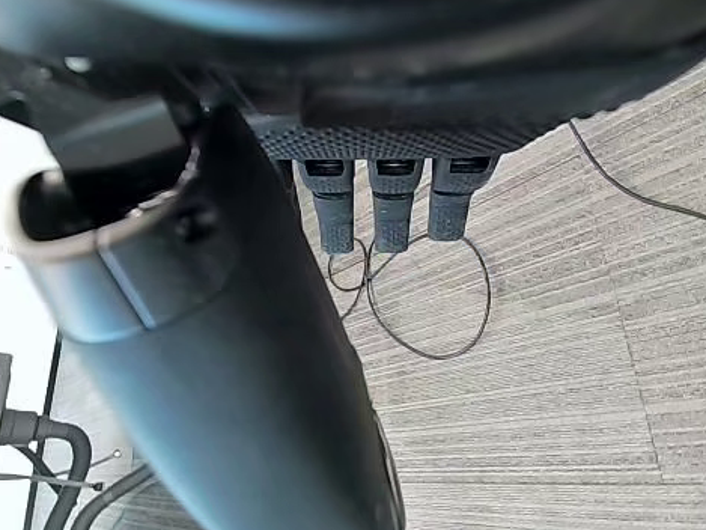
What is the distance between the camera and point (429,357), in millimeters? I'd estimate 848 millimeters.
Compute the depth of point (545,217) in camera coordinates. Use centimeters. Looks like 74 centimeters.
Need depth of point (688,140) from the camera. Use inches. It's 24 inches away.
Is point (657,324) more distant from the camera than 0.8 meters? No.
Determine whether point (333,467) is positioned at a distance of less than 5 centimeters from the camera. No.
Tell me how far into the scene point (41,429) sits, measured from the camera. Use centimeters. Somewhere near 103 centimeters.
